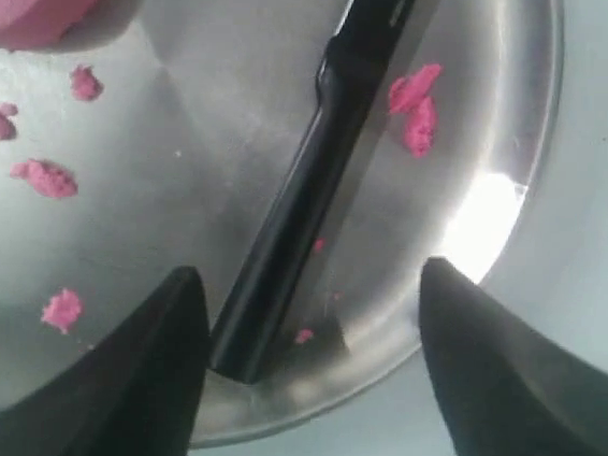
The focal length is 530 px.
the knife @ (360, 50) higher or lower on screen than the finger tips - higher
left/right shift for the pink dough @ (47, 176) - left 84mm
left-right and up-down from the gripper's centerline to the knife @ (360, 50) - right 21mm and up 54mm
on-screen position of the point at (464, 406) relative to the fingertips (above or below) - below
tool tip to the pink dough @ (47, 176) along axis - 69mm
